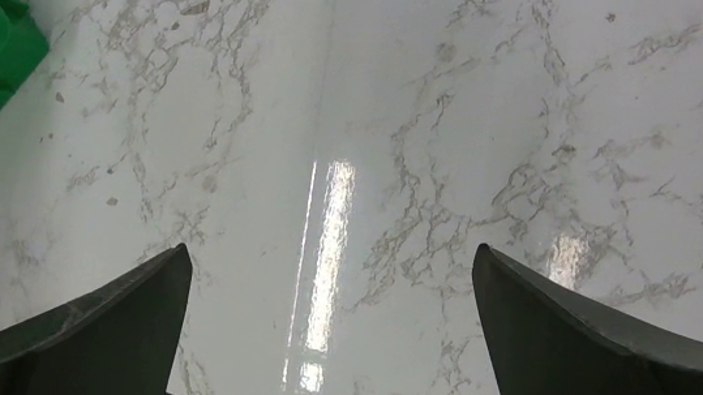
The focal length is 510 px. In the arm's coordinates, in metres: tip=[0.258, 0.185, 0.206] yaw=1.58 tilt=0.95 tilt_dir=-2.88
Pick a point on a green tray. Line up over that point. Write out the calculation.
Green tray: at (12, 46)
Spot straight below the gripper: (431, 232)
Gap right in the image ≈ -0.321 m
Gap up in the image ≈ 0.146 m
Image right, in the arm's axes = (cos(yaw), sin(yaw)) = (cos(1.58), sin(1.58)) = (-0.009, 1.000)
Image up, in the arm's axes = (-sin(yaw), cos(yaw)) = (-1.000, -0.009)
Move = gap right * image right + gap up * image up = -0.321 * (-0.009, 1.000) + 0.146 * (-1.000, -0.009) = (-0.143, -0.322) m
New position = tip + move = (0.258, 0.185) + (-0.143, -0.322) = (0.115, -0.137) m
Length of the move = sqrt((-0.143)^2 + (-0.322)^2) = 0.352 m
Lined up already (within 0.02 m)? 0.352 >= 0.02, so no
